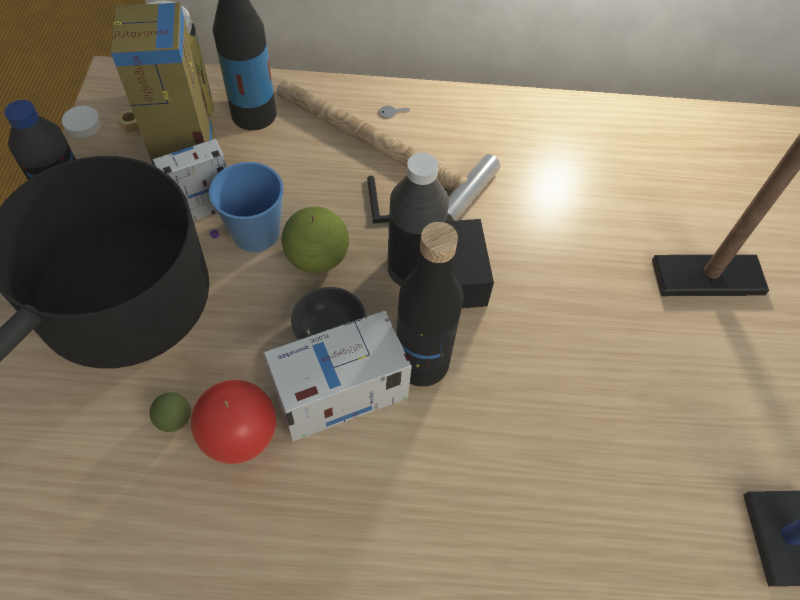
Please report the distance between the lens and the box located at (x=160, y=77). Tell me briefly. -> Estimated at 30.8 inches.
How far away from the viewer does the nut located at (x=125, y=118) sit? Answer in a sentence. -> That's 37.7 inches.
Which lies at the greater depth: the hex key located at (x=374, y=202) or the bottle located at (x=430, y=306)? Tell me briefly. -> the hex key
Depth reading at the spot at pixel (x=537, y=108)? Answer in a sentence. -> It's 39.5 inches away.
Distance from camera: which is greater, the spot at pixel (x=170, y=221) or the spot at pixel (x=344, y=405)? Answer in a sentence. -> The spot at pixel (x=170, y=221) is the more distant one.
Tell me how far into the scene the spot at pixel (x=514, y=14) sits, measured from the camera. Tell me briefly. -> Somewhere near 47.5 inches.
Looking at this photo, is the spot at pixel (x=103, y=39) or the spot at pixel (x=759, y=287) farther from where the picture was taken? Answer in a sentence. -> I think the spot at pixel (x=103, y=39).
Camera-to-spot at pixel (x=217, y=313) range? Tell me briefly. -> 32.2 inches, roughly.
